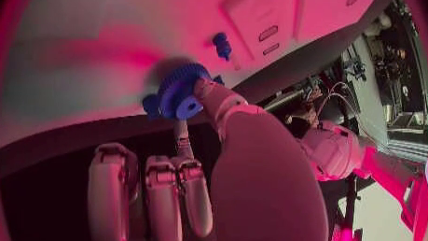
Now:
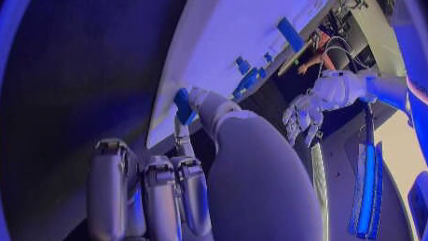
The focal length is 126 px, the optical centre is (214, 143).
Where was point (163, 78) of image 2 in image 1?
moved
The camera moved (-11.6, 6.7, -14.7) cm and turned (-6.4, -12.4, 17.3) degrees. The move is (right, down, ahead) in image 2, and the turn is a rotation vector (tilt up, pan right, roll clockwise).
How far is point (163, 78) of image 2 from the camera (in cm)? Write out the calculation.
Match in image 1: it moved, so can't triangulate
Depth ≈ 9.2 cm
